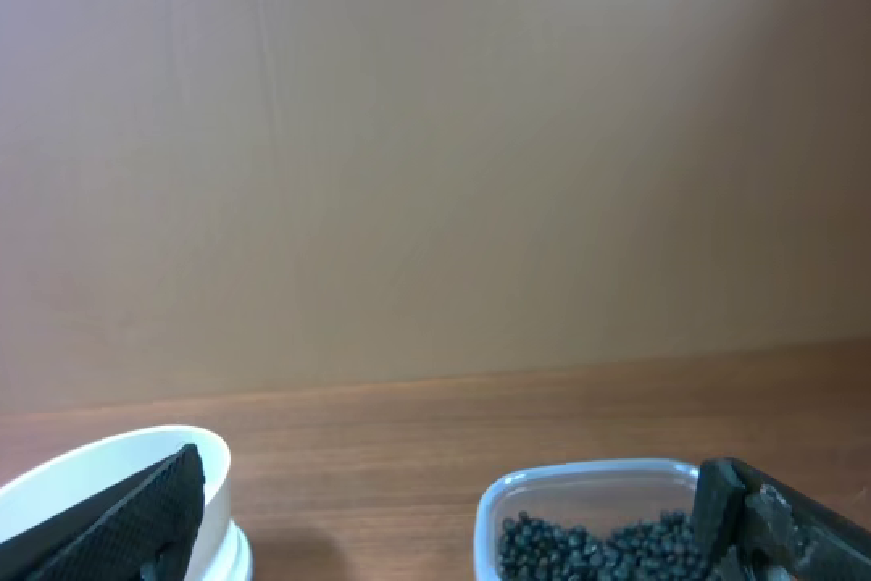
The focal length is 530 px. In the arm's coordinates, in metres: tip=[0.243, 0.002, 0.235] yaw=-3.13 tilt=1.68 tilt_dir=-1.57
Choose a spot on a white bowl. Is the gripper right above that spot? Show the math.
White bowl: at (87, 468)
Spot straight below the gripper: below the picture
Gap right in the picture ~ -0.309 m
Gap up in the picture ~ 0.258 m
Picture right, in the arm's axes = (cos(yaw), sin(yaw)) = (cos(-3.13), sin(-3.13)) = (-1.000, -0.012)
Picture up, in the arm's axes = (-sin(yaw), cos(yaw)) = (0.012, -1.000)
Move = gap right * picture right + gap up * picture up = -0.309 * (-1.000, -0.012) + 0.258 * (0.012, -1.000) = (0.312, -0.254) m
Target = tip + move = (0.243, 0.002) + (0.312, -0.254) = (0.555, -0.252) m
Length of the move = sqrt(0.312**2 + (-0.254)**2) = 0.402 m
Lined up (within 0.02 m)? 0.402 >= 0.02, so no
